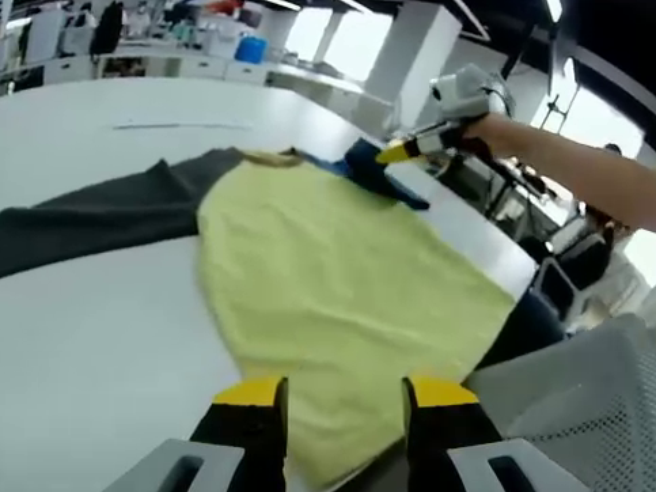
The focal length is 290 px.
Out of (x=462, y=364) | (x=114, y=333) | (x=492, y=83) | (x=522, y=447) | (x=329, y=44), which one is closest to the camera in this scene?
(x=522, y=447)

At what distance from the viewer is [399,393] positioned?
7.47 inches

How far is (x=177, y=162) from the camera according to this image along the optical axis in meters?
0.345

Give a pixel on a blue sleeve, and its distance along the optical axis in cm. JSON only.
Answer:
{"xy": [372, 171], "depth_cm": 41.9}

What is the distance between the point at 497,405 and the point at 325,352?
0.148 m

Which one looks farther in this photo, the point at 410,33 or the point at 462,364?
the point at 410,33

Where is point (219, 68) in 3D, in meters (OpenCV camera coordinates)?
(-0.907, -1.458, 1.924)

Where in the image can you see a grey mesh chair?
(590,413)

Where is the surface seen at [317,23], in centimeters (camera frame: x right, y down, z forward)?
(-29.5, -461.4, 467.6)

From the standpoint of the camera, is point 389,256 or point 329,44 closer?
point 389,256

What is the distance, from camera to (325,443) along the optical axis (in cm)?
14.3

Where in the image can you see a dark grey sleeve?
(74,222)

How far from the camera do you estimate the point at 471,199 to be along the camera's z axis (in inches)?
89.57

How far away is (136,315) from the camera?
0.540ft

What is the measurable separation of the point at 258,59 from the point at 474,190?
2.289 meters

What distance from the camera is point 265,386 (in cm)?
9.8

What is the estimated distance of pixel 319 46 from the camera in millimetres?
4810

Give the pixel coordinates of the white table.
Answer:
(45, 332)

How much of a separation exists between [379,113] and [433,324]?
3504 mm

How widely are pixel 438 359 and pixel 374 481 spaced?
129 millimetres

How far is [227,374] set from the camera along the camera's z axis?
16.1cm
